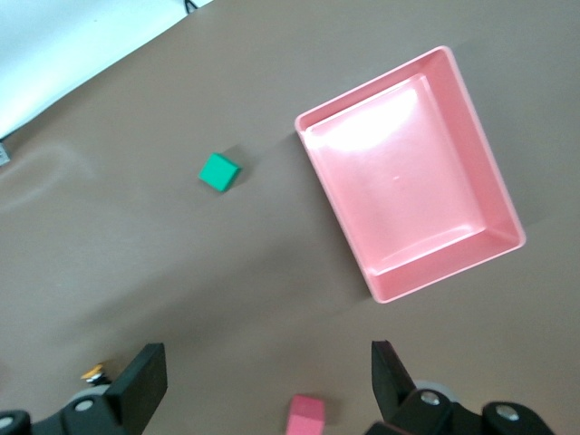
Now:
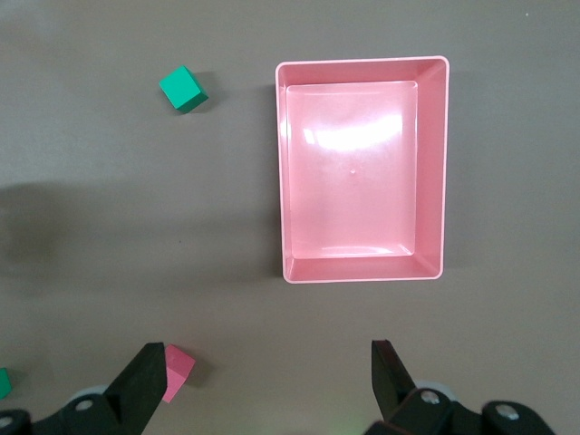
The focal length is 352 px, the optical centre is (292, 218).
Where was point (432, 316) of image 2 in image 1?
[530, 278]
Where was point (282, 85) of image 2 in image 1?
[304, 131]
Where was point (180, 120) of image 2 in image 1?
[226, 197]
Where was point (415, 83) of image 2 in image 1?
[422, 75]
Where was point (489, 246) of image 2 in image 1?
[558, 190]
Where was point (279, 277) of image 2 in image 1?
[371, 299]
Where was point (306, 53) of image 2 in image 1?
[312, 93]
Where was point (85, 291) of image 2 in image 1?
[204, 375]
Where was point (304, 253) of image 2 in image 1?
[384, 267]
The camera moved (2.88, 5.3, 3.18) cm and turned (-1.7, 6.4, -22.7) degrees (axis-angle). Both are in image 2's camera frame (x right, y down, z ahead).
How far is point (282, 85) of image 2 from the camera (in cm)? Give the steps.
Match in image 1: (304, 131)
Lens distortion: small
With the camera's turn undone = (304, 131) rotated by (1.7, -6.4, 22.7) degrees = (301, 124)
Shift in y = 124 - 85 = 39 px
Pixels from centre = 124 - 218 = -94 px
Depth = (focal length · move down - pixels from centre · move ahead) / shift = (352 · 5.3 - (-94) · 3.18) / 39 = (1865.6 - (-298.92)) / 39 = 2164.52 / 39 = 55.5 cm
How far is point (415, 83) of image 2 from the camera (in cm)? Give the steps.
Match in image 1: (422, 75)
Lens distortion: small
With the camera's turn undone = (422, 75) rotated by (1.7, -6.4, 22.7) degrees = (426, 121)
Shift in y = 121 - 83 = 38 px
Pixels from centre = 121 - 218 = -97 px
Depth = (focal length · move down - pixels from centre · move ahead) / shift = (352 · 5.3 - (-97) · 3.18) / 38 = (1865.6 - (-308.46)) / 38 = 2174.06 / 38 = 57.2 cm
